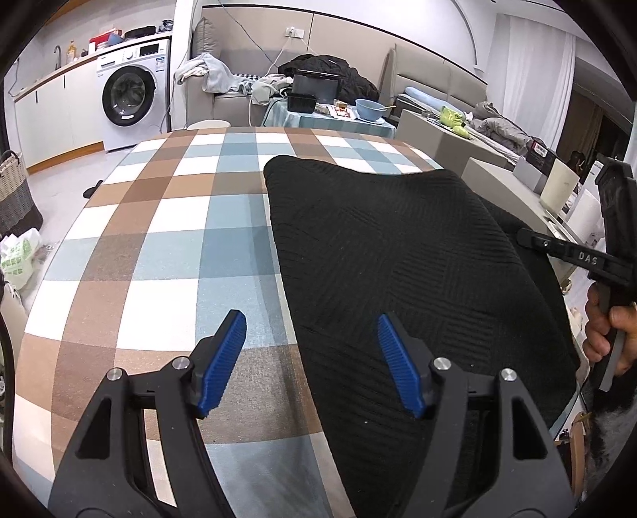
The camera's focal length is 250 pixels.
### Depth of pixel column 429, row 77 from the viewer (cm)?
220.8 centimeters

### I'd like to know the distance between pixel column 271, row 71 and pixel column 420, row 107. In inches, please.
59.9 inches

